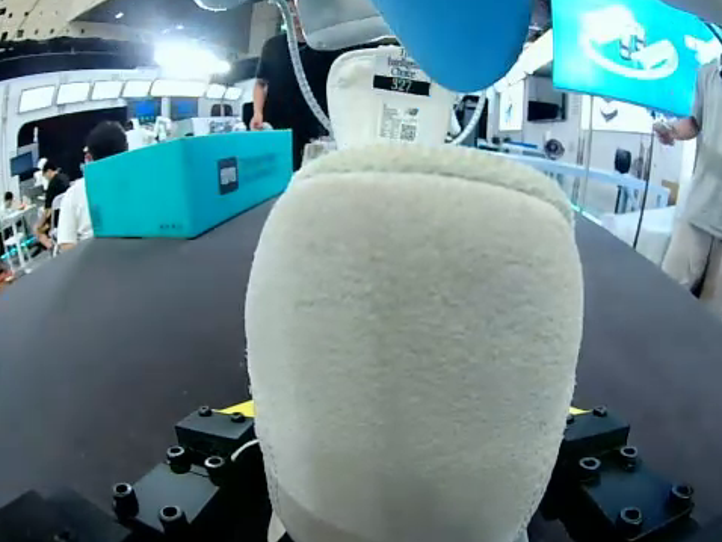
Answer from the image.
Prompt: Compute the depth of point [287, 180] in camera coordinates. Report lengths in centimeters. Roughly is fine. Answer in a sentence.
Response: Relative to the camera, point [287, 180] sits at a depth of 69 centimetres.

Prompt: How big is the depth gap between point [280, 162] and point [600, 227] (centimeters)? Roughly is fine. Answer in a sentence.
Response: Point [280, 162] is farther from the camera than point [600, 227] by 18 centimetres.

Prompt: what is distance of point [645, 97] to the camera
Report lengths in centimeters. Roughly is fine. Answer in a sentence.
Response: The z-distance from the camera to point [645, 97] is 83 centimetres.

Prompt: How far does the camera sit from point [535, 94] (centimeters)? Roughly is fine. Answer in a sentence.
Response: The distance from the camera to point [535, 94] is 420 centimetres.

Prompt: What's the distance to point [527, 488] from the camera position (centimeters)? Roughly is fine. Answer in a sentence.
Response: Along the camera's viewing axis, point [527, 488] is 4 centimetres out.

